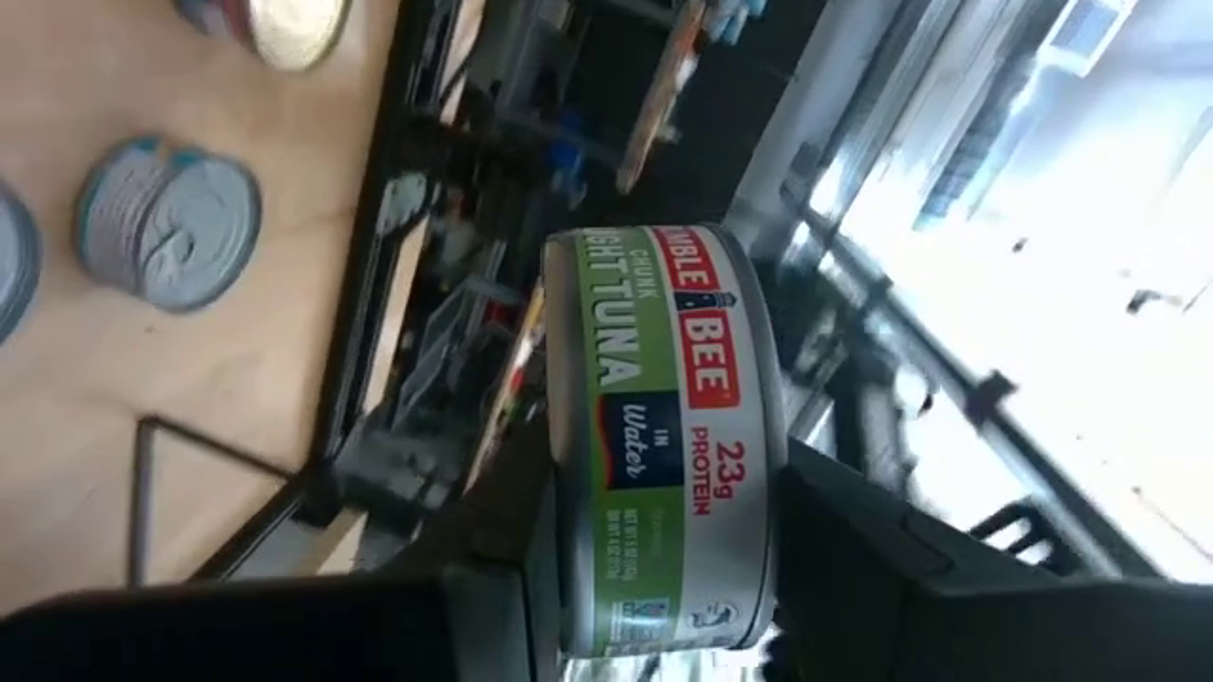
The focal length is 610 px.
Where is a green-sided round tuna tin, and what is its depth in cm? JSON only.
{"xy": [660, 440], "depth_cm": 8.7}
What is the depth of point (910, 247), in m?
3.675
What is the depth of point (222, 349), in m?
0.426
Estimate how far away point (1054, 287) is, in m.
2.825
